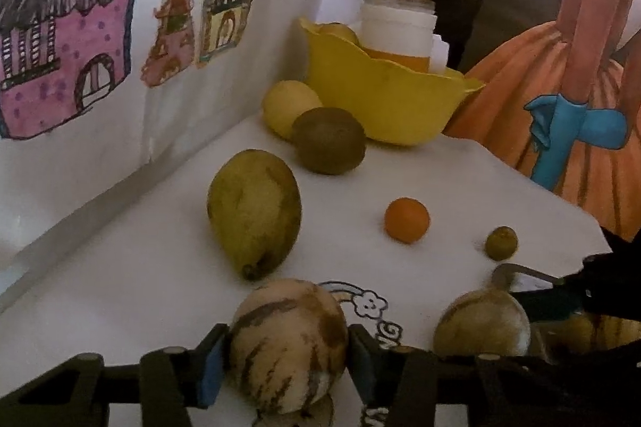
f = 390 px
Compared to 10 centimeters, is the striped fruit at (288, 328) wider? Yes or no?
No
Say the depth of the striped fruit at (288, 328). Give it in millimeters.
130 millimeters
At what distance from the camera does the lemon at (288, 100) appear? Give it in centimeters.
33.3 centimeters
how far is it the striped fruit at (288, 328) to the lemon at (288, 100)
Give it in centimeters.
25.3 centimeters
